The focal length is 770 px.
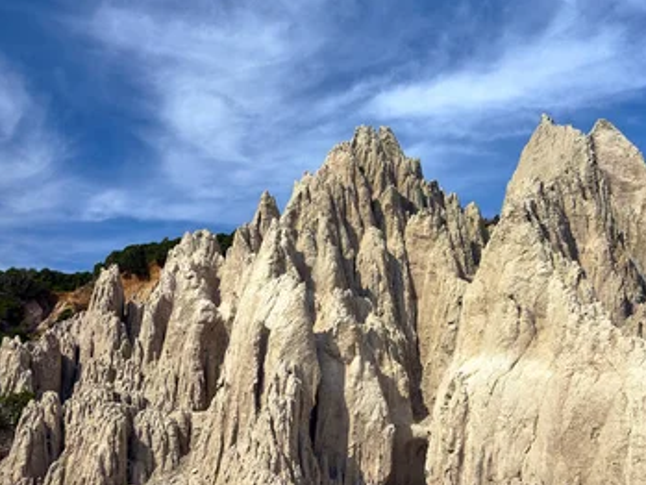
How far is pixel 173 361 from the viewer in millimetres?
23791

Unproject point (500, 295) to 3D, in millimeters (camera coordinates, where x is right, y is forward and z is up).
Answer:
(4374, 18537, -1297)

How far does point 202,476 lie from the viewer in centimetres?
1952

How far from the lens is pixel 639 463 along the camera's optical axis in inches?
528

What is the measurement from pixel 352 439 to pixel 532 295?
6.28 m

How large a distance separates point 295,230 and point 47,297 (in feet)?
123

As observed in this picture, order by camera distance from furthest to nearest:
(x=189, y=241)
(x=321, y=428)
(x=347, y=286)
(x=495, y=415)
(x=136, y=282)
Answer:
(x=136, y=282)
(x=189, y=241)
(x=347, y=286)
(x=321, y=428)
(x=495, y=415)

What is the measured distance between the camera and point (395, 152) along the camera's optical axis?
31.1 metres

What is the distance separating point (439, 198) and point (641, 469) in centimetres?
1824

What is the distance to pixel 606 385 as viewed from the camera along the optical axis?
14598 mm

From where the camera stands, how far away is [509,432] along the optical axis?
628 inches

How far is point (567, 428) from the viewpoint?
14.7 meters

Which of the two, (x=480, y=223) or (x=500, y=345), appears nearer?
(x=500, y=345)

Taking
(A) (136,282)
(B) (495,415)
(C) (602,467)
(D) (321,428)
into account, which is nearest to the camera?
(C) (602,467)

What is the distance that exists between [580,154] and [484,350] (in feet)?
33.4

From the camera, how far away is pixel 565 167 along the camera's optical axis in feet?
84.0

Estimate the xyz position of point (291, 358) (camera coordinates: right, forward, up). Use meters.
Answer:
(-0.81, 20.24, -3.04)

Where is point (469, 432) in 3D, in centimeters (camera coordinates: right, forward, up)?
(323, 1661, -420)

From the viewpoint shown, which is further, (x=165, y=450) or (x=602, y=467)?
(x=165, y=450)

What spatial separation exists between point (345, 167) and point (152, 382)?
10.5 metres

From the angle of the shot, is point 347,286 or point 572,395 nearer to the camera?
point 572,395

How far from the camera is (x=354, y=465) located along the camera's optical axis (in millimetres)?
19990

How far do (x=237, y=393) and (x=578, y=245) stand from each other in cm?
1132
